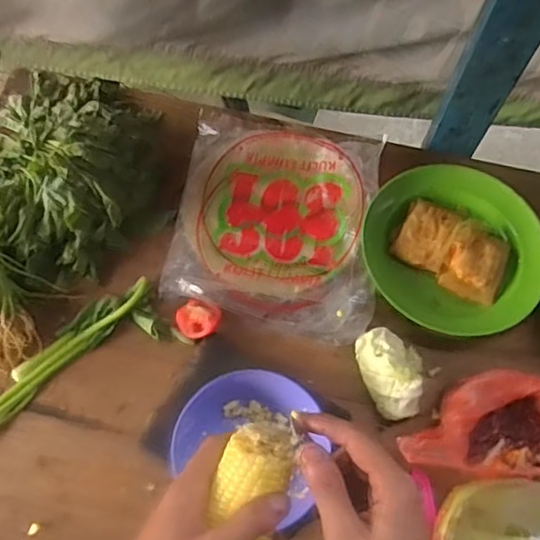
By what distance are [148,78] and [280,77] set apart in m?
0.244

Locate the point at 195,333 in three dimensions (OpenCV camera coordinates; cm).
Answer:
(-8.1, 6.9, 65.3)

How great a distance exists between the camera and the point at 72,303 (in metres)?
0.696

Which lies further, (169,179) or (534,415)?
(169,179)

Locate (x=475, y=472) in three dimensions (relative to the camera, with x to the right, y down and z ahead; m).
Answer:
(0.208, 0.205, 0.605)

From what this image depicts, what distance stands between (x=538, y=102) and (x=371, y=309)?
58.1 cm

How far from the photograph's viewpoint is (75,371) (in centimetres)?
65.4

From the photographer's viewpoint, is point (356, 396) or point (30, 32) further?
point (30, 32)

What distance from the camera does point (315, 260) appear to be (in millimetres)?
722

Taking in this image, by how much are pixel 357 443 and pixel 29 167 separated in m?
0.490

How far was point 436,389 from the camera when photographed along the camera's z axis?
0.666 metres

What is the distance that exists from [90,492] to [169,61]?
754mm

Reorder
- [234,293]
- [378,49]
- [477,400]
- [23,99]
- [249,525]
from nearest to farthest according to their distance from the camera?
[249,525] → [477,400] → [234,293] → [23,99] → [378,49]

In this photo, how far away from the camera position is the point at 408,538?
34.6 cm

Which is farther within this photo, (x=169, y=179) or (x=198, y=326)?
(x=169, y=179)

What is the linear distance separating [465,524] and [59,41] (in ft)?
3.210

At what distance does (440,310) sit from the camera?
27.84 inches

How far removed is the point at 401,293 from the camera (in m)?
0.715

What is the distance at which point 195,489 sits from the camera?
0.390 m

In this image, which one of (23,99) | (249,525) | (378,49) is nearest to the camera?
(249,525)

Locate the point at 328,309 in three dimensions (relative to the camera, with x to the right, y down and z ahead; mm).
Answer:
(68, 46, 692)

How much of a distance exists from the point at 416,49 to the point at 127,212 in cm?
56.4

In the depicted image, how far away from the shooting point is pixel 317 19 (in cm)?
97.2
